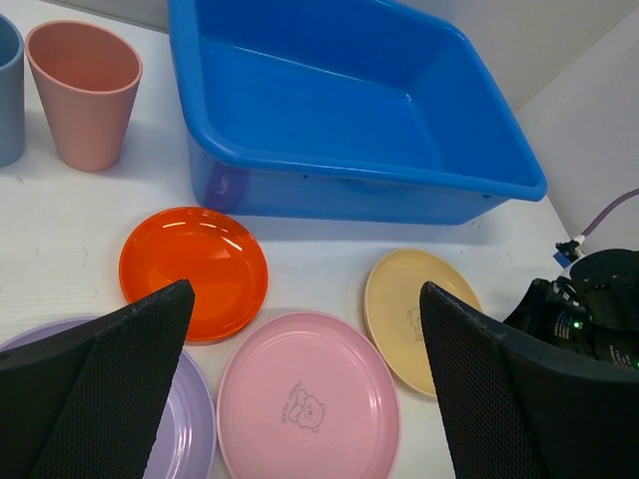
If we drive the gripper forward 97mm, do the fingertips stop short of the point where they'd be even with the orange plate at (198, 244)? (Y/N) Y
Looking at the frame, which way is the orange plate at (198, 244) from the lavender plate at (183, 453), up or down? up
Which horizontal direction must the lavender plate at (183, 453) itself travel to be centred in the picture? right
